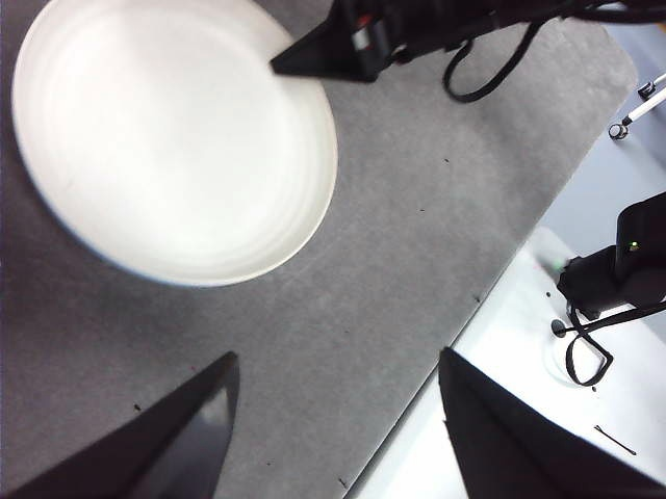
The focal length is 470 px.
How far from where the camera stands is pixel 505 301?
485 millimetres

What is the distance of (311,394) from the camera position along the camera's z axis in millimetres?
369

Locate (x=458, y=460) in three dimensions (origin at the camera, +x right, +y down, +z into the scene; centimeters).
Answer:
(2.6, 4.7, 10.7)

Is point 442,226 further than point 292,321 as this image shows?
Yes

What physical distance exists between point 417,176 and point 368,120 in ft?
0.26

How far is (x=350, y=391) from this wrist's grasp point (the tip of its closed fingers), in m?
0.27

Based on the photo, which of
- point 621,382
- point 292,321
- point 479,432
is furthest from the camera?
point 621,382

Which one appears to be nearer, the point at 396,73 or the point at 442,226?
the point at 442,226

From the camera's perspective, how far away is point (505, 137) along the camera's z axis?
585 mm

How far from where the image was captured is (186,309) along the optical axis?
0.35m

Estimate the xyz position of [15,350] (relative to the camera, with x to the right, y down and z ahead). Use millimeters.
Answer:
(-206, 64, 300)

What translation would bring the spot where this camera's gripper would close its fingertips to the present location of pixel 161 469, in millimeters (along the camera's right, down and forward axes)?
(-31, 7, -43)

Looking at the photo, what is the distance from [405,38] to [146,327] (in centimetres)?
27.0

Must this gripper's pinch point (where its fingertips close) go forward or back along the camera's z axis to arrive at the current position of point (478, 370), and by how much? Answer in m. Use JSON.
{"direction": "back", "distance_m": 0.019}

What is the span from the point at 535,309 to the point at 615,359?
0.11 metres

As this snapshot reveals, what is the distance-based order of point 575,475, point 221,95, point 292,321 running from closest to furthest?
point 575,475, point 221,95, point 292,321

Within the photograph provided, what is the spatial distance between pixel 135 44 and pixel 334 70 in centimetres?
13.1

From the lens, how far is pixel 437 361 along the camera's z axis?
42.7 centimetres

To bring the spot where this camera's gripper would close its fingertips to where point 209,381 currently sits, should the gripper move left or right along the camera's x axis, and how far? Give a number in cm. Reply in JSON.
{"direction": "left", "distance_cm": 2.9}

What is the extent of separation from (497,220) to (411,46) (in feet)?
0.85

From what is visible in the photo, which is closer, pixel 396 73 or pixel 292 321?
pixel 292 321

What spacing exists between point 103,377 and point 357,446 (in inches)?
7.51

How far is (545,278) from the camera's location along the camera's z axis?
20.54 inches

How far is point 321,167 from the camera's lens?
36.3 cm

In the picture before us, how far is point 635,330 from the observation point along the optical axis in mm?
551

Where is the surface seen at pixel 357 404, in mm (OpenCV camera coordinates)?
(13, 125, 381)

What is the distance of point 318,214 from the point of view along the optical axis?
34.8 cm
